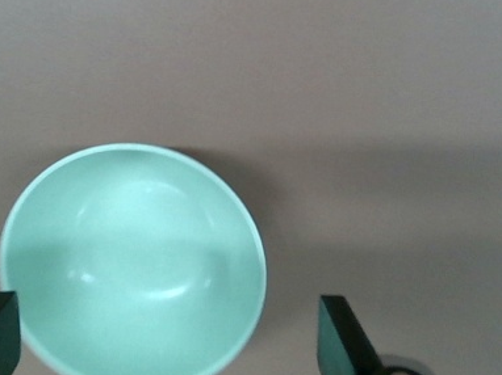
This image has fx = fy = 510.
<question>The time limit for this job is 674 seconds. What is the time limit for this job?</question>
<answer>The time limit is 674 seconds.</answer>
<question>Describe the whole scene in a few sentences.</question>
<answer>A light mint-green bowl sits on a plain grayish-brown surface, partly cut off at the bottom of the view. Dark gripper fingers show at the lower left edge and near the bottom right of center. Soft shadows fall across the otherwise empty surface on the right.</answer>
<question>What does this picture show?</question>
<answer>It shows a pale green bowl on a plain surface, seen from above with parts of a dark gripper in view.</answer>
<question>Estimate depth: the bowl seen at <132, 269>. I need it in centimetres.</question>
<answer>30.7 centimeters</answer>
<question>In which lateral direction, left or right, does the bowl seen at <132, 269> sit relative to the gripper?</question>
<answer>Left</answer>
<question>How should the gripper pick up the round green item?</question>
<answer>Grip it gently by the rim.</answer>
